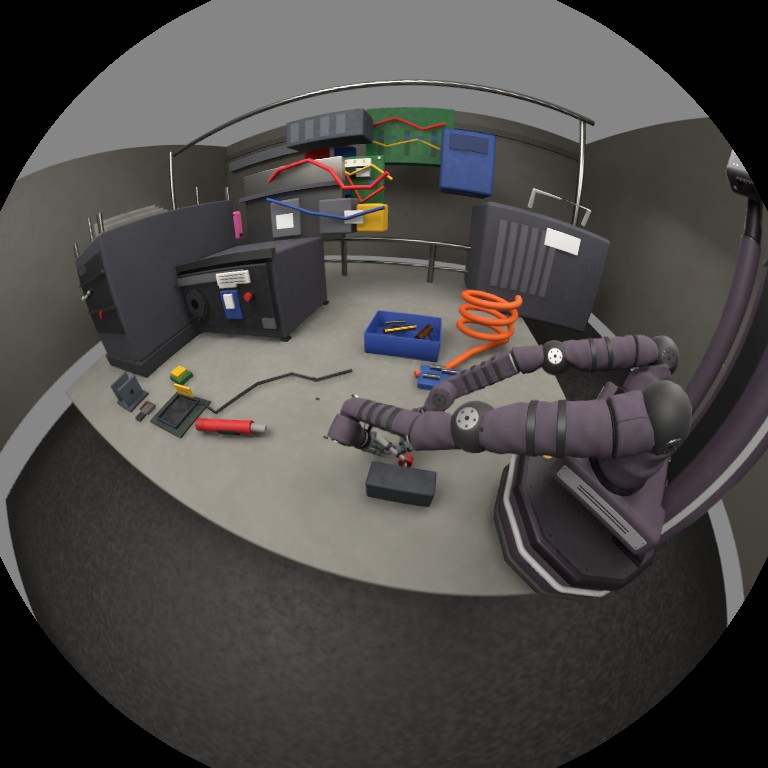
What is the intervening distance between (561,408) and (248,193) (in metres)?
2.45

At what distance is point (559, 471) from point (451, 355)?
3.596ft

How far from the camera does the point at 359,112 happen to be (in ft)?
4.82

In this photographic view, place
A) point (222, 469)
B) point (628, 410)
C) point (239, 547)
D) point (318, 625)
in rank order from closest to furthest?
point (628, 410) → point (222, 469) → point (318, 625) → point (239, 547)

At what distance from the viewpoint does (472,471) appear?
0.85 meters

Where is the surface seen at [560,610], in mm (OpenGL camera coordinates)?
(1046, -1342, -799)

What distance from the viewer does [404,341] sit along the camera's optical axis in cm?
134.1

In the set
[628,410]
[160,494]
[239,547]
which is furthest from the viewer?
[160,494]

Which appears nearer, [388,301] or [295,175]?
[295,175]

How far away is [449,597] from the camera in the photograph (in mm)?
1001

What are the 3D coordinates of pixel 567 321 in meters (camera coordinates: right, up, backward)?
(1.688, 0.575, -1.861)

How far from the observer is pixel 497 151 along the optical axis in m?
2.31

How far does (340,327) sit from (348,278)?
1286 millimetres

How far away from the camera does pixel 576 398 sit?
2.29 m

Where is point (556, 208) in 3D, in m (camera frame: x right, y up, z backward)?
(2.646, 2.692, -2.586)

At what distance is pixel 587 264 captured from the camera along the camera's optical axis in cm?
149.5

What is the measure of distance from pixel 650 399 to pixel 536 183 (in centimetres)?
419.3

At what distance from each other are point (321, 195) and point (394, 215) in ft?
7.59

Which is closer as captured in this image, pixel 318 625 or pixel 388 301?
pixel 318 625

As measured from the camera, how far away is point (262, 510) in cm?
70.0

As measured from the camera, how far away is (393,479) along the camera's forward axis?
72.5cm

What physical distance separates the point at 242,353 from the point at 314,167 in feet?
4.75

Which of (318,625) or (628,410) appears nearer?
(628,410)
